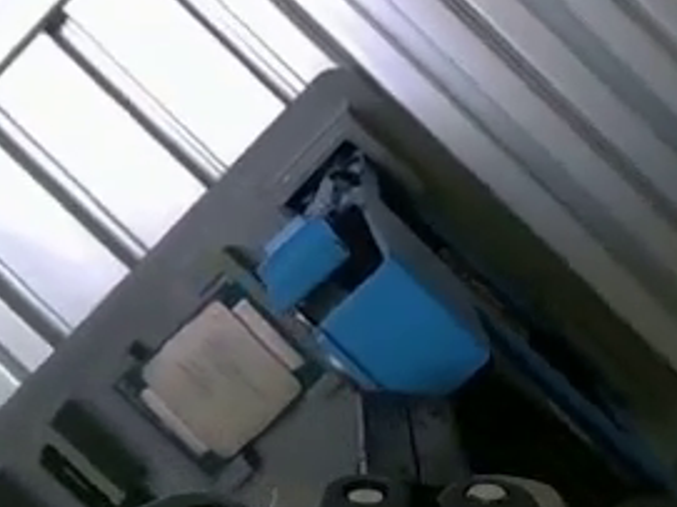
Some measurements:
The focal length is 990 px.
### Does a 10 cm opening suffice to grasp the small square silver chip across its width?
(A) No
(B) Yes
(B)

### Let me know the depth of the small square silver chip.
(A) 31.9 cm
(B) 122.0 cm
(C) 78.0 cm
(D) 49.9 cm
(A)

